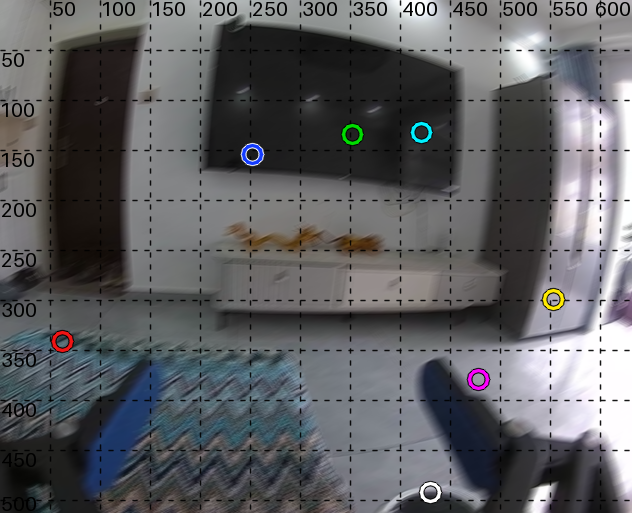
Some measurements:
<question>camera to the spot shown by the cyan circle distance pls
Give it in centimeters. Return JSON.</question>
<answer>{"result_cm": 177}</answer>
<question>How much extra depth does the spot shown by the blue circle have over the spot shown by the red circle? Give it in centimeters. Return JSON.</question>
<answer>{"result_cm": 115}</answer>
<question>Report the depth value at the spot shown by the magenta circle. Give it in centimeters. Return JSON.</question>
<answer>{"result_cm": 130}</answer>
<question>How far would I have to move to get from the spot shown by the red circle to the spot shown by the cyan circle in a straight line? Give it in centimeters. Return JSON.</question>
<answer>{"result_cm": 198}</answer>
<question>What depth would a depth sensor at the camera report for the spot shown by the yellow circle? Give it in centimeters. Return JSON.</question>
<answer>{"result_cm": 167}</answer>
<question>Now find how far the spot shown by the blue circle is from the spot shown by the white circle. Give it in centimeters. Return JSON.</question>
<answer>{"result_cm": 162}</answer>
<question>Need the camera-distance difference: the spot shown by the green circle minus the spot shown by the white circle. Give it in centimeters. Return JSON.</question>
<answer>{"result_cm": 123}</answer>
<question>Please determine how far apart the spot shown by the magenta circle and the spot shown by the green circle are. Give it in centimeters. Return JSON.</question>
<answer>{"result_cm": 145}</answer>
